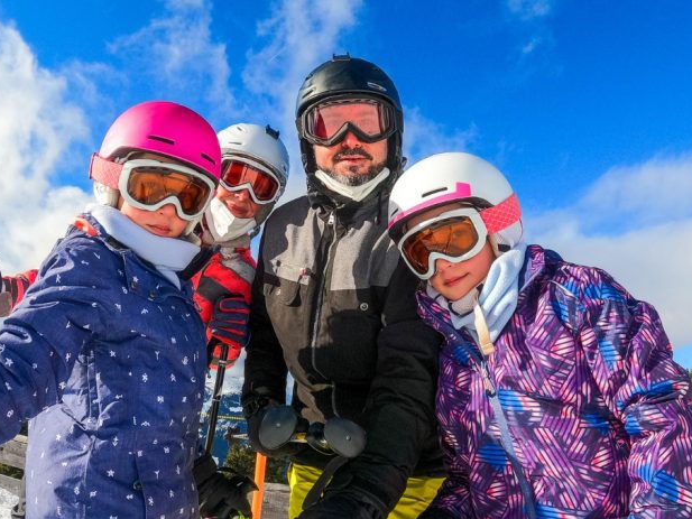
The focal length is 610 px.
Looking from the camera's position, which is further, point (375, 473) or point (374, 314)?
point (374, 314)

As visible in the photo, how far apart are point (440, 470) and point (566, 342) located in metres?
1.16

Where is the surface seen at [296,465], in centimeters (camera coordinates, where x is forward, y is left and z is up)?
(335, 28, -114)

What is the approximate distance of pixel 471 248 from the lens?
8.42 feet

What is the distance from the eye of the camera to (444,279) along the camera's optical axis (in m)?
2.60

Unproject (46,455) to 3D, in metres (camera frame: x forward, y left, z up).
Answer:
(1.92, 0.97, -0.64)

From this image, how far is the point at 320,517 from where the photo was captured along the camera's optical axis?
2.23 metres

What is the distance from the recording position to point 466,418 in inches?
96.8

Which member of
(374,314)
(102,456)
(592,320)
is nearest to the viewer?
(102,456)

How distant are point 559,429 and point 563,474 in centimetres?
16

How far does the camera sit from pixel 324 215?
334 cm

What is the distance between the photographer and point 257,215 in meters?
4.16

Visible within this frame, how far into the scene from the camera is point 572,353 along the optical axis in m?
2.25

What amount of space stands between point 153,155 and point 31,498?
51.6 inches

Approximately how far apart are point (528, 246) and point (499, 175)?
0.39 metres

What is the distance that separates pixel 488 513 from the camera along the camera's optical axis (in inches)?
95.8

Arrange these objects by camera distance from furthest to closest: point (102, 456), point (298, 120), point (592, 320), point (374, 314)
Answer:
1. point (298, 120)
2. point (374, 314)
3. point (592, 320)
4. point (102, 456)

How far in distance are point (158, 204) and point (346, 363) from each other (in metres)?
1.24

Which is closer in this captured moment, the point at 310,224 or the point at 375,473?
the point at 375,473

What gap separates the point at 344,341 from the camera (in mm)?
3011

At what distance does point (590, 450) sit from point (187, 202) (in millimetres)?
1780

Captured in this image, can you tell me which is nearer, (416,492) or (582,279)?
(582,279)

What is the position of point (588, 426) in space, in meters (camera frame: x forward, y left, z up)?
(2.24, -0.86, -0.60)
